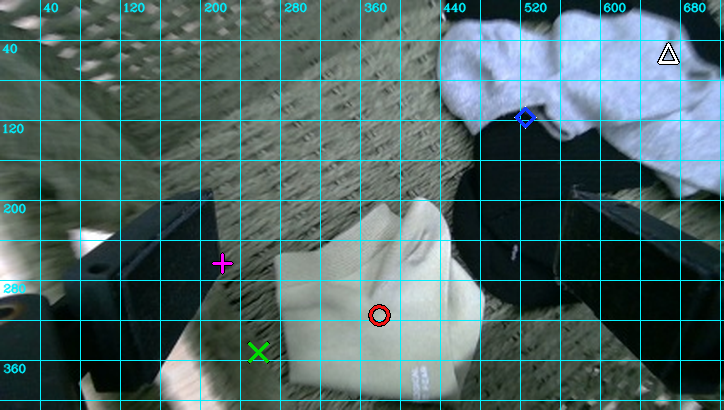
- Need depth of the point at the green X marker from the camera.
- About 179 millimetres.
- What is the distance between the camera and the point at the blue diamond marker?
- About 192 millimetres.
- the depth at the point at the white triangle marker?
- About 202 millimetres.
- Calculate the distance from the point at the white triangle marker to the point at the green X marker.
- About 268 millimetres.
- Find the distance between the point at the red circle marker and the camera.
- About 170 millimetres.
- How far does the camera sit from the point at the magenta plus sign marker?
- About 186 millimetres.
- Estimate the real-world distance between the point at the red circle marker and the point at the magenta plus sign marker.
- About 83 millimetres.
